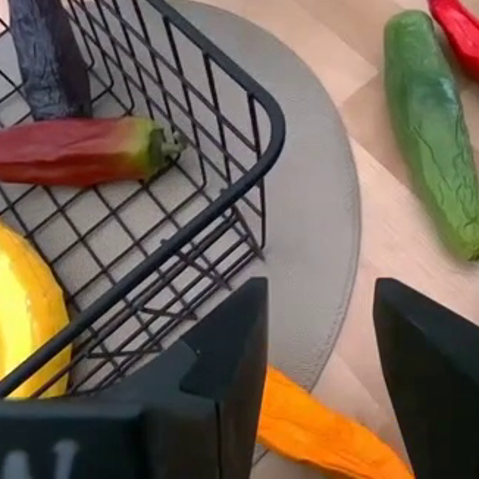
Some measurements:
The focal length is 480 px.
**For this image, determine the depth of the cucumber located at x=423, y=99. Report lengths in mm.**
Approximately 262 millimetres.

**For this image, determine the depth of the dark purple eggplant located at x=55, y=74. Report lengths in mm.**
Approximately 288 millimetres.

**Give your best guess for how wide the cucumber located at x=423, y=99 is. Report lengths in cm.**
Looks like 3.8 centimetres.

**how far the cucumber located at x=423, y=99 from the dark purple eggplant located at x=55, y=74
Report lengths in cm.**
~21.9 centimetres

